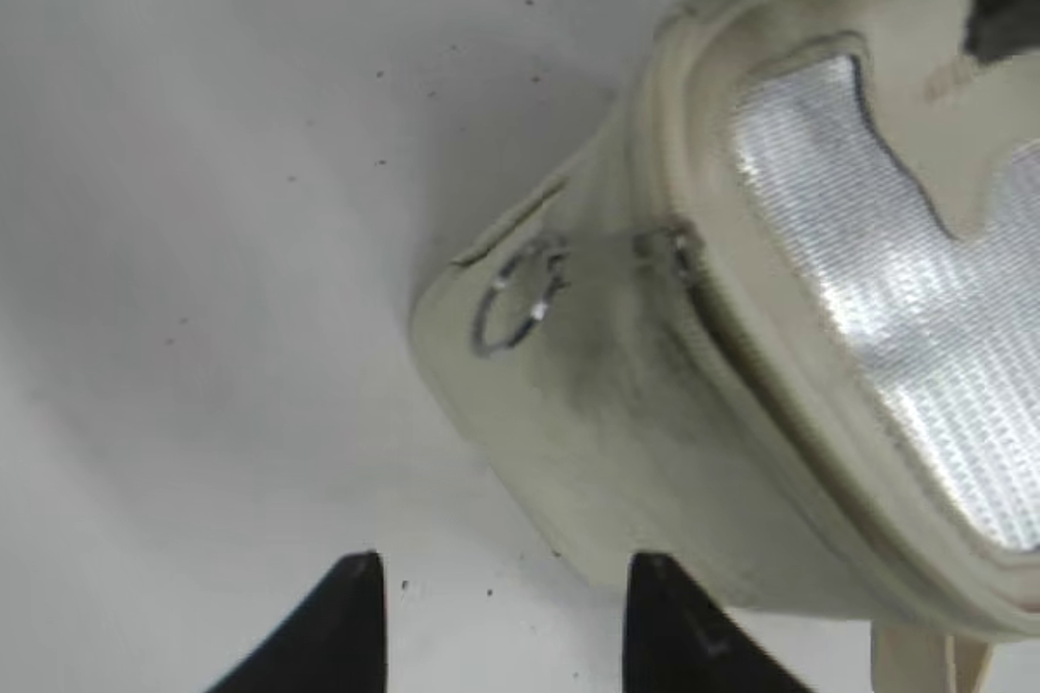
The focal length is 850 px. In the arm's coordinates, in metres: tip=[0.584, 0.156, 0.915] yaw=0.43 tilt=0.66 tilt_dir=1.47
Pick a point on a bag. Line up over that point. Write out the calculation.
Bag: at (643, 432)
Where the gripper would land: (318, 588)
Offset right in the picture ≈ 0.051 m
Offset up in the picture ≈ 0.037 m
Picture right, in the arm's axes = (cos(yaw), sin(yaw)) = (cos(0.43), sin(0.43)) = (0.909, 0.417)
Picture up, in the arm's axes = (-sin(yaw), cos(yaw)) = (-0.417, 0.909)
Move = offset right · picture right + offset up · picture up = 0.051 · (0.909, 0.417) + 0.037 · (-0.417, 0.909) = (0.031, 0.055) m
Target = tip + move = (0.584, 0.156) + (0.031, 0.055) = (0.615, 0.211) m
Distance to move = √(0.031² + 0.055²) = 0.063 m
Lined up already (within 0.02 m)? 0.063 ≥ 0.02, so no
